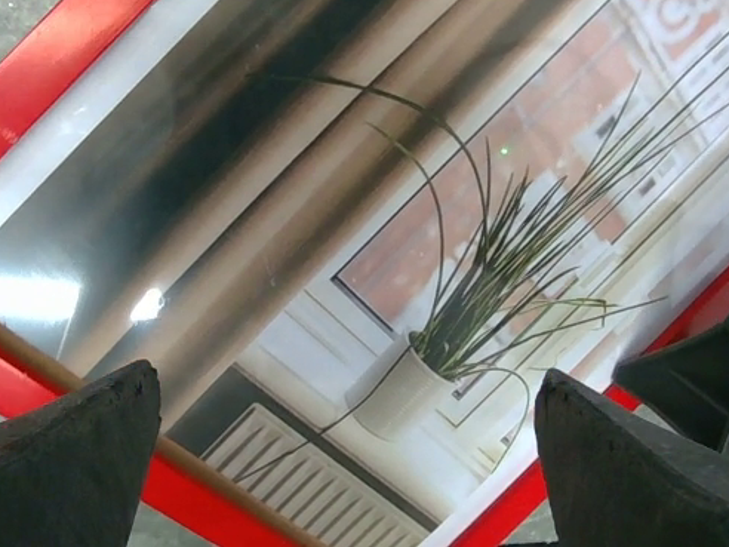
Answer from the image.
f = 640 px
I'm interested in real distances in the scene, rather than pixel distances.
**How far is point (594, 63) from point (335, 92)? No need to be exact. Reply in plain English.**
I'd say 128 millimeters.

**please estimate depth for point (335, 92)
No need to be exact. Reply in plain English.**
It's roughly 275 millimeters from the lens.

**What's the length of the vector from point (614, 457) to point (504, 515)? No need to be exact. Reply in plain English.**
Looks like 294 millimeters.

